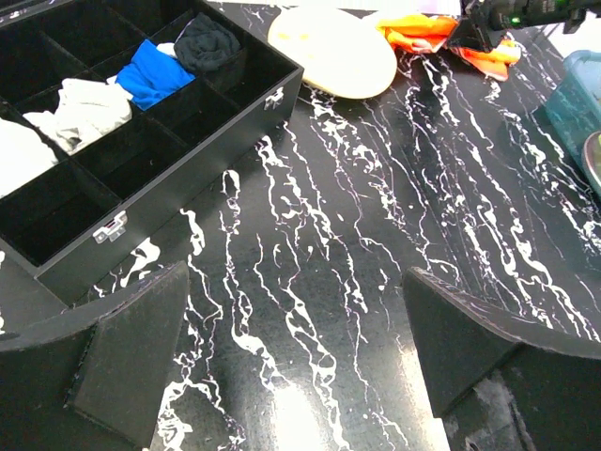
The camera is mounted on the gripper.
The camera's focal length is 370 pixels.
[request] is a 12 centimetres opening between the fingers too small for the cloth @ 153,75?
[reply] No
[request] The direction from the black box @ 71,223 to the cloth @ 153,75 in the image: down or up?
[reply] Up
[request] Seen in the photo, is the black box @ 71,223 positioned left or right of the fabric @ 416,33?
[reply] Left
